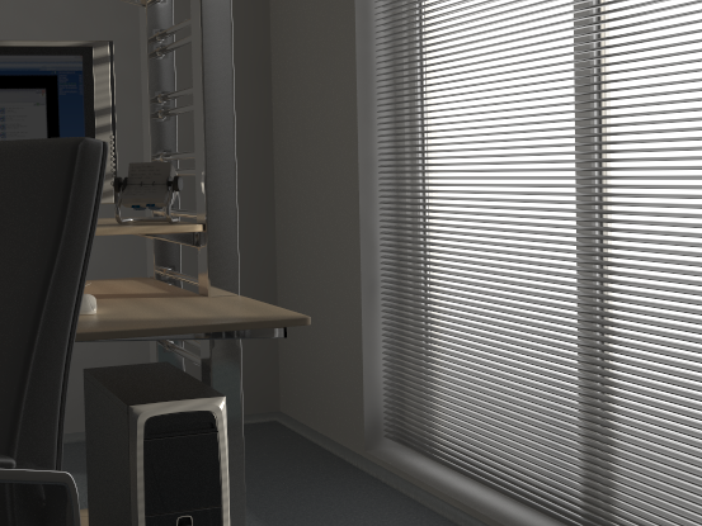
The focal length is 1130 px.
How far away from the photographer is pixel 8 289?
121cm

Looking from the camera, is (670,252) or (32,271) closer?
(32,271)

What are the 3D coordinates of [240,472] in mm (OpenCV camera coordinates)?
(-244, 460, 2479)

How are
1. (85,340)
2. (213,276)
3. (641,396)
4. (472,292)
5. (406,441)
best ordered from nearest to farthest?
(85,340), (213,276), (641,396), (472,292), (406,441)

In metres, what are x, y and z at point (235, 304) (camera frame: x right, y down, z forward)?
(-0.23, 0.08, 2.27)

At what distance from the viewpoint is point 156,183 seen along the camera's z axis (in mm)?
2455

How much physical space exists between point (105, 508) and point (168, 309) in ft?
1.61

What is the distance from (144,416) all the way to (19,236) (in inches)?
37.8

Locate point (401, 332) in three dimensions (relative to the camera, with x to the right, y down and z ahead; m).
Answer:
(0.16, 0.22, 3.65)

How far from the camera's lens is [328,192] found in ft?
13.0

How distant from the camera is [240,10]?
4.35 meters

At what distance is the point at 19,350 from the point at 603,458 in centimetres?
184

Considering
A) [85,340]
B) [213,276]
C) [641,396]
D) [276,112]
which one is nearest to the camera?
[85,340]

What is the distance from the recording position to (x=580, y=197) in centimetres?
290

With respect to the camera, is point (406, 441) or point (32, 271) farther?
point (406, 441)

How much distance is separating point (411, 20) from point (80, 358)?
175 cm

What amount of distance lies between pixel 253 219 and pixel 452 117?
3.89 feet

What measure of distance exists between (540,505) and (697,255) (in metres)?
0.90

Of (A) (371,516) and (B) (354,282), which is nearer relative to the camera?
(A) (371,516)

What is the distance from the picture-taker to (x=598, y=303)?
2.71 meters

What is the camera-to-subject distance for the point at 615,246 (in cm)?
263

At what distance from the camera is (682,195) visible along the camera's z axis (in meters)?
2.42

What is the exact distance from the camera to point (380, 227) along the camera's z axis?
12.3ft
